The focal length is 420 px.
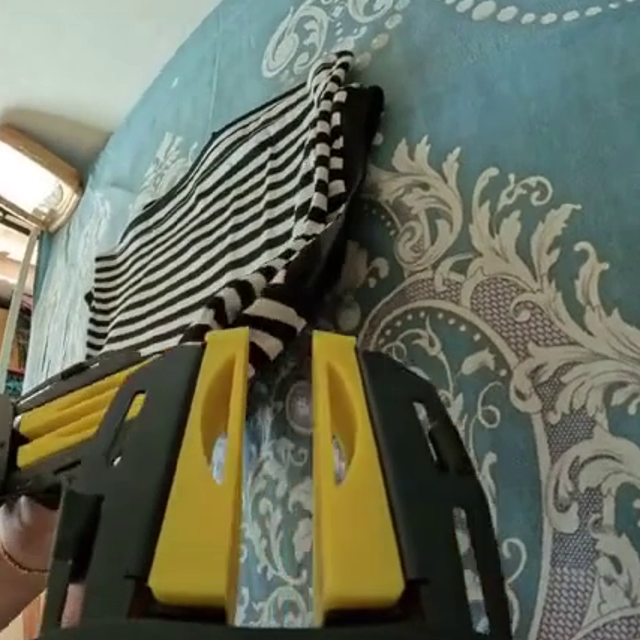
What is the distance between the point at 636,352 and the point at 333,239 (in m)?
0.22

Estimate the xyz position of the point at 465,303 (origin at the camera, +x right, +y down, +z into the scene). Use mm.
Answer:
(94, -11, 263)

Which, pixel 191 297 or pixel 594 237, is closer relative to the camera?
pixel 594 237

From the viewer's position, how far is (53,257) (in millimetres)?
1543

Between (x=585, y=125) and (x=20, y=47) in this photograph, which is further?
(x=20, y=47)

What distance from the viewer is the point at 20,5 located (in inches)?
28.91

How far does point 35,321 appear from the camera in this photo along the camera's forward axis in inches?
61.31

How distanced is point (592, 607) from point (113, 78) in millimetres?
1449

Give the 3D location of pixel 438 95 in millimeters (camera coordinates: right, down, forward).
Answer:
(103, -190, 323)

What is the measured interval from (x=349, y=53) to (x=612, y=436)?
16.01 inches

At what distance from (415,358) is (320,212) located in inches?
5.66

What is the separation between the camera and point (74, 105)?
3.710 ft

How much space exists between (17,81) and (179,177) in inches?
35.80

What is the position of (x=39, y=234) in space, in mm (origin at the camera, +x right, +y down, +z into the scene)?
(-1270, -410, 1628)

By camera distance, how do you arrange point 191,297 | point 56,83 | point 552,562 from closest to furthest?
1. point 552,562
2. point 191,297
3. point 56,83

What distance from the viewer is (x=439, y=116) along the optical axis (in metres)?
0.32

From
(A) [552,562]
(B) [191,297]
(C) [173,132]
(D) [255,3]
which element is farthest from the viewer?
(C) [173,132]

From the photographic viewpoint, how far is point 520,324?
236mm

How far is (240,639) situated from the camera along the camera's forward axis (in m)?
0.04

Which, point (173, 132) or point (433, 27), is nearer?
point (433, 27)

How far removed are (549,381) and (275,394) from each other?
0.24 m

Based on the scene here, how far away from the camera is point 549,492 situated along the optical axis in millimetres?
197

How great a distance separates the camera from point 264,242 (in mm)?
430
